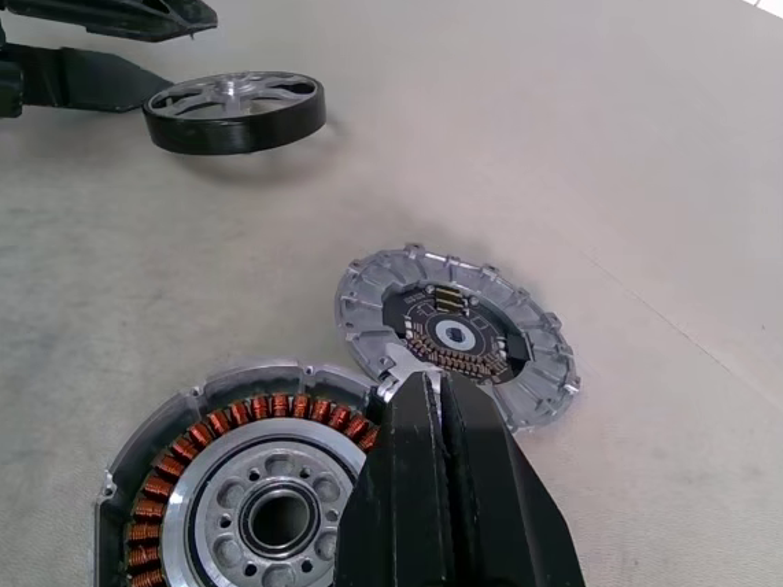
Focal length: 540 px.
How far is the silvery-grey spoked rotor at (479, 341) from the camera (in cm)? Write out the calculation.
Physical size ≈ 8.6 cm
Edges: (336, 303), (573, 367)
Size in pixels = √((573 − 336)² + (367 − 303)²) = 245 px
Depth = focal length × physical size / size in pixels = 540 × 8.6 / 245 = 19.0 cm
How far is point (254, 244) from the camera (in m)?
0.22
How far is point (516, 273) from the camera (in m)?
0.23
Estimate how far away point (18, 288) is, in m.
0.19
